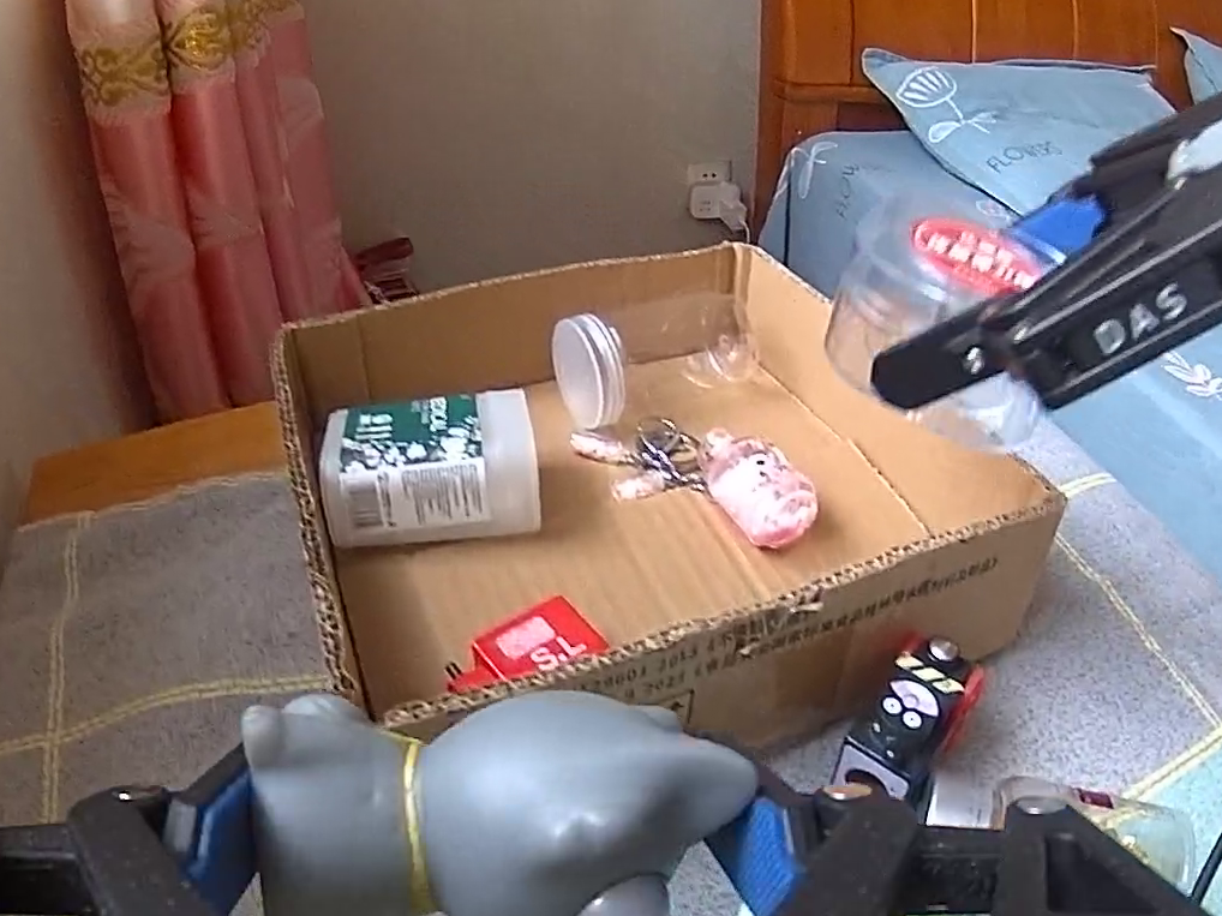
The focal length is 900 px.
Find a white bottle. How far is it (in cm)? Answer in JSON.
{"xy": [427, 468], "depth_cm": 33.3}
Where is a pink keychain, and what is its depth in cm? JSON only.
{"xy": [746, 478], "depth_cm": 34.6}
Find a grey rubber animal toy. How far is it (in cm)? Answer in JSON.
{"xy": [492, 832], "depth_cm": 11.0}
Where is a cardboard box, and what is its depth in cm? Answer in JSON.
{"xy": [866, 624], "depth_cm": 26.1}
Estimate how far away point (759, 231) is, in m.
1.382
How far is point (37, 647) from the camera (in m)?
0.347
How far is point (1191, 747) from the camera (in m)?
0.267
